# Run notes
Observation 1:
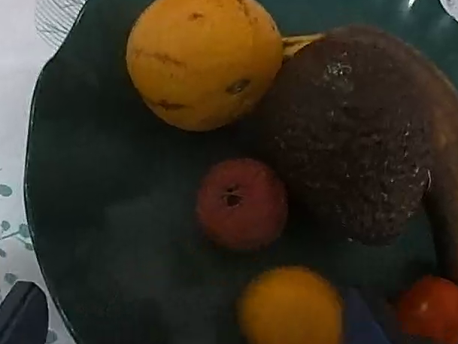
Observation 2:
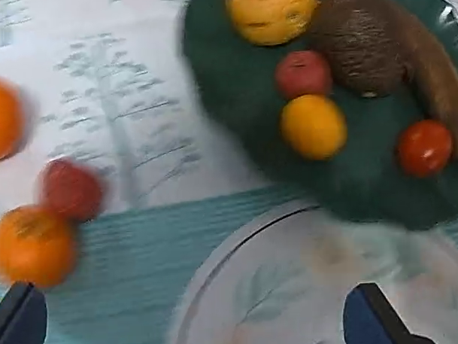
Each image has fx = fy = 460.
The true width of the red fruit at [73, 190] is 3.3 cm.
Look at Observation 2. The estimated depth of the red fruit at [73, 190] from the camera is 21.1 cm.
